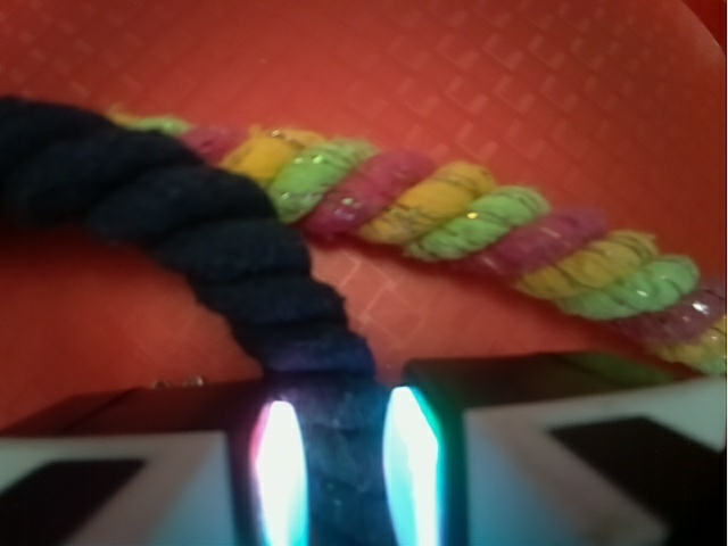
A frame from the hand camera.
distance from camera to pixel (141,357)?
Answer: Approx. 7.8 cm.
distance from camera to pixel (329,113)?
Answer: Approx. 8.6 cm.
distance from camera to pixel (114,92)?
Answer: Approx. 8.2 cm.
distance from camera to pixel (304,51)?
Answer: Approx. 8.7 cm.
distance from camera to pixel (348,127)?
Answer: Approx. 8.6 cm.
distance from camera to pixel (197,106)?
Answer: Approx. 8.3 cm.
